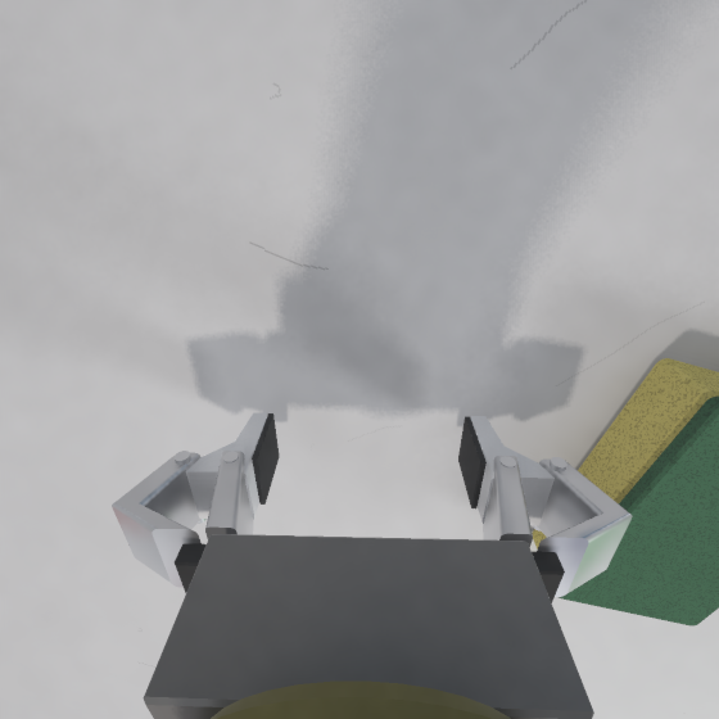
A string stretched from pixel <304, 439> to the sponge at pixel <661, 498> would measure 13 cm.
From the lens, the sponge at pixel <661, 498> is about 13 cm away.
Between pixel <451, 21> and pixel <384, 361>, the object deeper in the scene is pixel <384, 361>.
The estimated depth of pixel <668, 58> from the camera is 10 cm.
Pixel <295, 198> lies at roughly 12 cm from the camera.
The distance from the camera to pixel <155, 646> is 26 cm.
